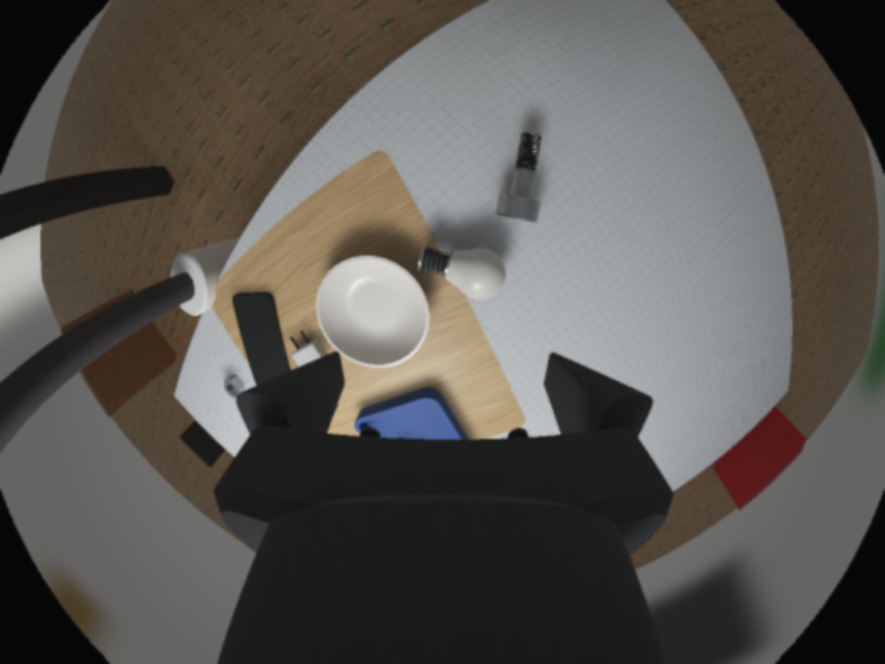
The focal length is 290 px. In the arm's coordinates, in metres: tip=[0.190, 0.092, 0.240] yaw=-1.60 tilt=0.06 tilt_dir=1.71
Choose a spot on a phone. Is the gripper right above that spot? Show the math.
Phone: pixel (260, 335)
Where the gripper would land: (455, 279)
Gap right in the image ≈ -0.245 m
Gap up in the image ≈ -0.075 m
Image right, in the arm's axes = (cos(yaw), sin(yaw)) = (cos(-1.60), sin(-1.60)) = (-0.029, -1.000)
Image up, in the arm's axes = (-sin(yaw), cos(yaw)) = (1.000, -0.029)
Move = gap right × image right + gap up × image up = -0.245 × (-0.029, -1.000) + (-0.075) × (1.000, -0.029) = (-0.068, 0.247) m
New position = tip + move = (0.190, 0.092) + (-0.068, 0.247) = (0.122, 0.339) m
Length of the move = √((-0.068)² + 0.247²) = 0.256 m
Lined up (within 0.02 m)? 0.256 ≥ 0.02, so no
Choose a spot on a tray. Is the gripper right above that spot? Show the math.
Tray: pixel (412, 418)
Where the gripper would land: (455, 279)
Gap right in the image ≈ -0.052 m
Gap up in the image ≈ -0.188 m
Image right, in the arm's axes = (cos(yaw), sin(yaw)) = (cos(-1.60), sin(-1.60)) = (-0.029, -1.000)
Image up, in the arm's axes = (-sin(yaw), cos(yaw)) = (1.000, -0.029)
Move = gap right × image right + gap up × image up = -0.052 × (-0.029, -1.000) + (-0.188) × (1.000, -0.029) = (-0.186, 0.057) m
New position = tip + move = (0.190, 0.092) + (-0.186, 0.057) = (0.004, 0.149) m
Length of the move = √((-0.186)² + 0.057²) = 0.195 m
Lined up (within 0.02 m)? 0.195 ≥ 0.02, so no
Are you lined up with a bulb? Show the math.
Bulb: pixel (466, 270)
Where the gripper would land: (455, 279)
Gap right in the image ≈ 0.010 m
Gap up in the image ≈ 0.009 m
Image right, in the arm's axes = (cos(yaw), sin(yaw)) = (cos(-1.60), sin(-1.60)) = (-0.029, -1.000)
Image up, in the arm's axes = (-sin(yaw), cos(yaw)) = (1.000, -0.029)
Move = gap right × image right + gap up × image up = 0.010 × (-0.029, -1.000) + 0.009 × (1.000, -0.029) = (0.009, -0.010) m
New position = tip + move = (0.190, 0.092) + (0.009, -0.010) = (0.199, 0.082) m
Length of the move = √(0.009² + (-0.010)²) = 0.013 m
Lined up (within 0.02 m)? 0.013 < 0.02, so yes
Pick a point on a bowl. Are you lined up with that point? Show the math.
Bowl: pixel (372, 311)
Where the gripper would land: (455, 279)
Gap right in the image ≈ -0.088 m
Gap up in the image ≈ -0.044 m
Image right, in the arm's axes = (cos(yaw), sin(yaw)) = (cos(-1.60), sin(-1.60)) = (-0.029, -1.000)
Image up, in the arm's axes = (-sin(yaw), cos(yaw)) = (1.000, -0.029)
Move = gap right × image right + gap up × image up = -0.088 × (-0.029, -1.000) + (-0.044) × (1.000, -0.029) = (-0.041, 0.089) m
New position = tip + move = (0.190, 0.092) + (-0.041, 0.089) = (0.149, 0.181) m
Length of the move = √((-0.041)² + 0.089²) = 0.098 m
Lined up (within 0.02 m)? 0.098 ≥ 0.02, so no
